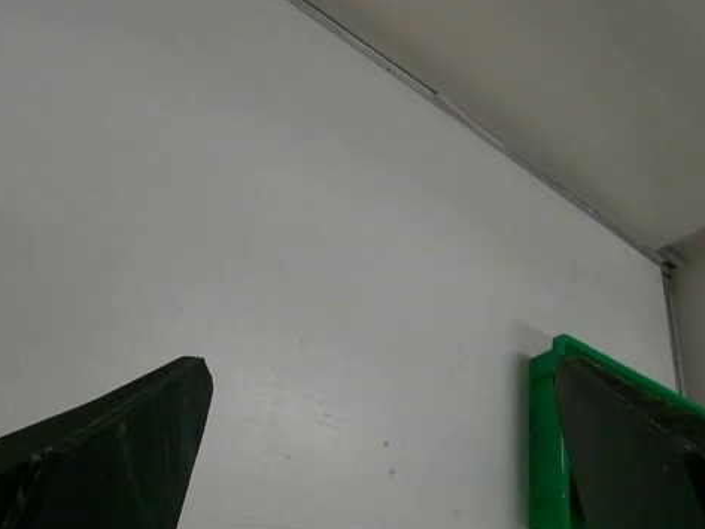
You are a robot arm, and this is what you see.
Based on this photo, what's the distance between pixel (69, 379) and pixel (488, 471)? Use millimeters. -> 421 mm.
Tell me if pixel (488, 471) is beyond 480 mm from the camera. Reply YES or NO. -> YES.
From where this photo was taken, how far away is pixel (69, 379)? Use millimeters. -> 433 mm.
